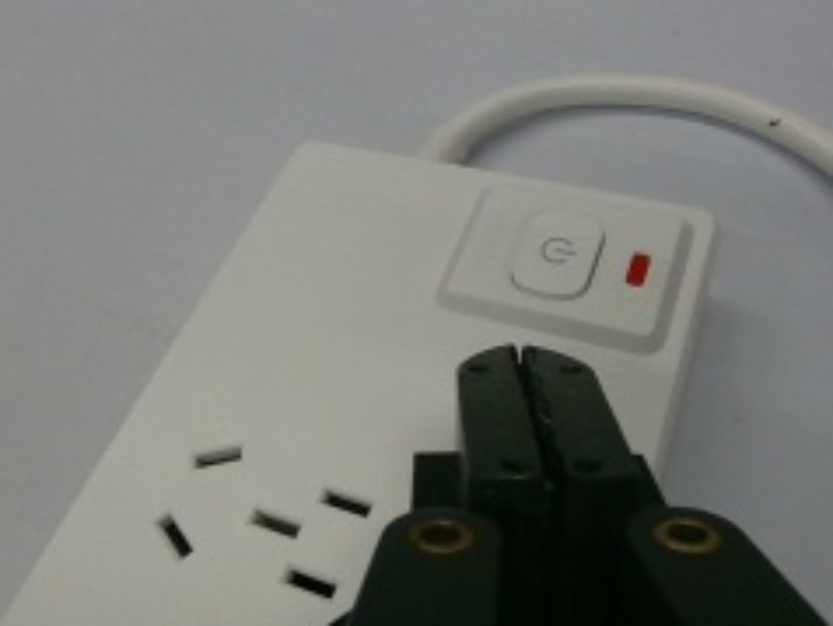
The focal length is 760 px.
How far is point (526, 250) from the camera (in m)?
0.131
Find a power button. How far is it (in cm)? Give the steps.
Pixel: (561, 246)
Opposite edges: (520, 242), (593, 266)
Size in the image = √((593 − 520)² + (266 − 242)²) = 77 px
Actual size ≈ 1.3 cm
Depth = focal length × actual size ÷ size in the image = 760 × 1.3 ÷ 77 = 12.8 cm
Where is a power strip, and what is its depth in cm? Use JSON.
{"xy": [411, 264], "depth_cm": 13.6}
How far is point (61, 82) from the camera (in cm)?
21.9
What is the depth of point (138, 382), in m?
0.161
